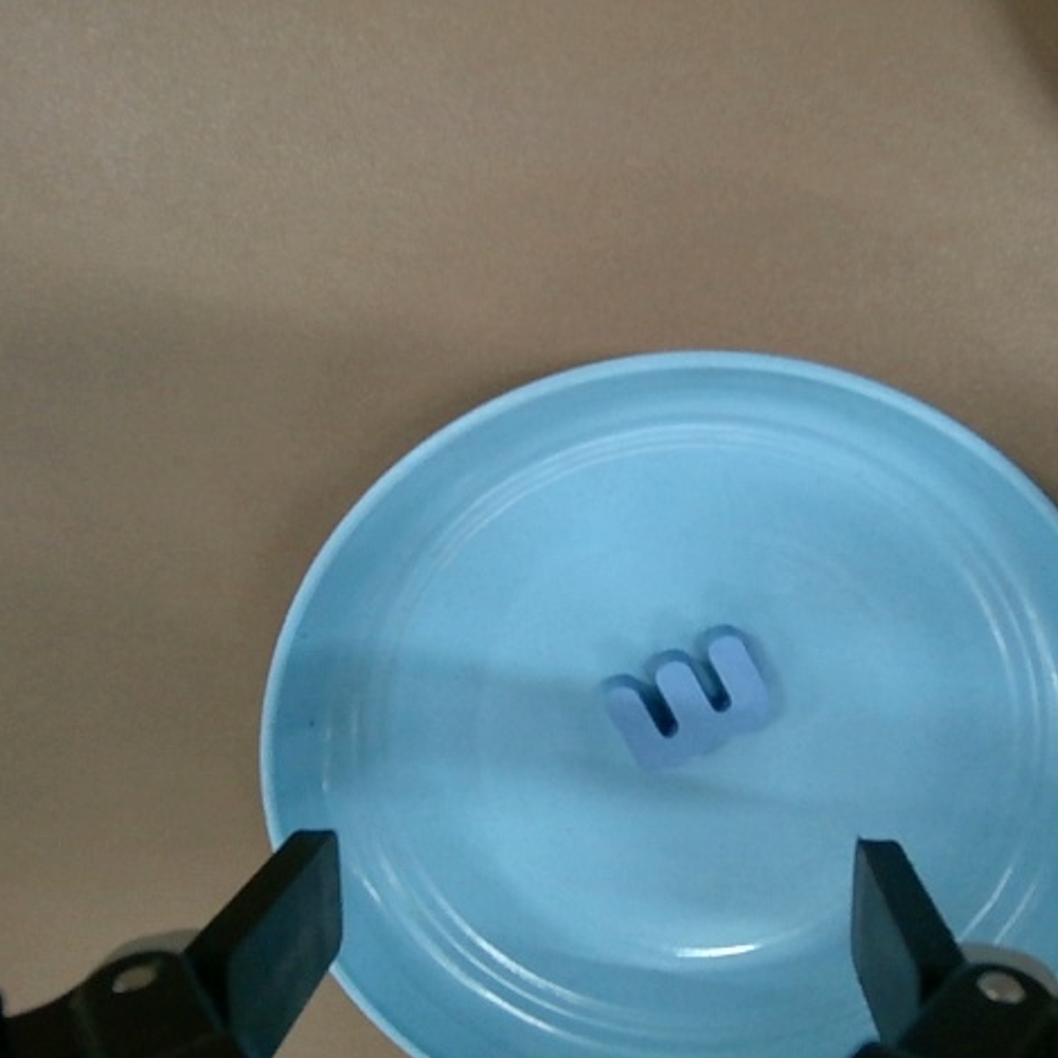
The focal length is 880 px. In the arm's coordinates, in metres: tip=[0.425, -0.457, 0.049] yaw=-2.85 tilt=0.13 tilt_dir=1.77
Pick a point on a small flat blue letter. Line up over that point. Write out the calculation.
Small flat blue letter: at (694, 696)
Spot straight below the gripper: (613, 754)
Offset right in the picture ≈ 0.020 m
Offset up in the picture ≈ 0.019 m
Picture right, in the arm's axes = (cos(yaw), sin(yaw)) = (cos(-2.85), sin(-2.85)) = (-0.958, -0.287)
Picture up, in the arm's axes = (-sin(yaw), cos(yaw)) = (0.287, -0.958)
Move = offset right × picture right + offset up × picture up = 0.020 × (-0.958, -0.287) + 0.019 × (0.287, -0.958) = (-0.014, -0.024) m
Target = tip + move = (0.425, -0.457) + (-0.014, -0.024) = (0.411, -0.481) m
Distance to move = √((-0.014)² + (-0.024)²) = 0.028 m
Already lined up (within 0.02 m)? 0.028 ≥ 0.02, so no
